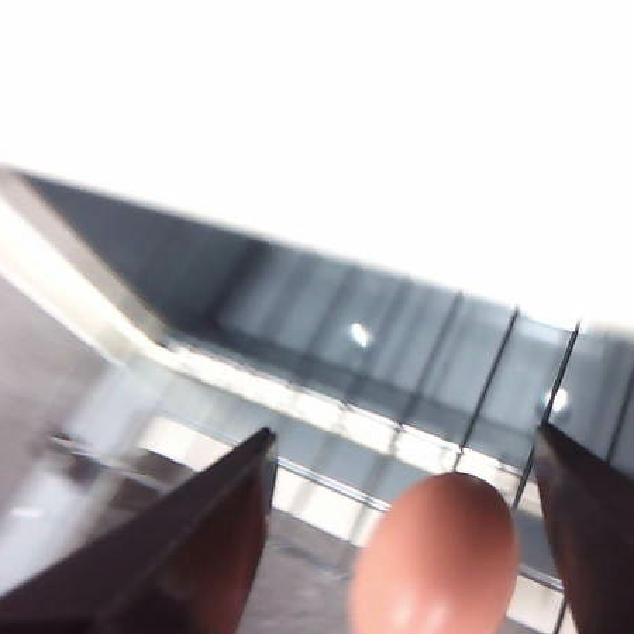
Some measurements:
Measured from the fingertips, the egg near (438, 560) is 2.1 centimeters away.
